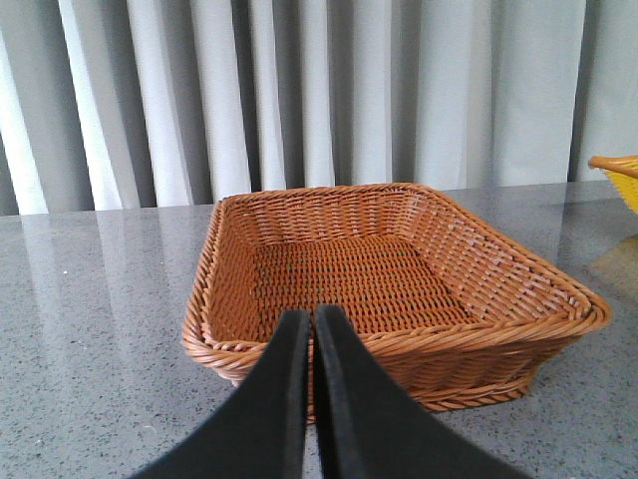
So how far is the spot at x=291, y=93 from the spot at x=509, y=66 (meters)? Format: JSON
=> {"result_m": 0.328}
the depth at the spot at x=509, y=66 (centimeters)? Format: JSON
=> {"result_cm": 73.3}
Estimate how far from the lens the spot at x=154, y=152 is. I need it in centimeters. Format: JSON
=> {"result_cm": 73.7}
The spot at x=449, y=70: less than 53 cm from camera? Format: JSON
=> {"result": false}
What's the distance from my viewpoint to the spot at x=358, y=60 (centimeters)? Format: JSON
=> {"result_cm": 72.3}
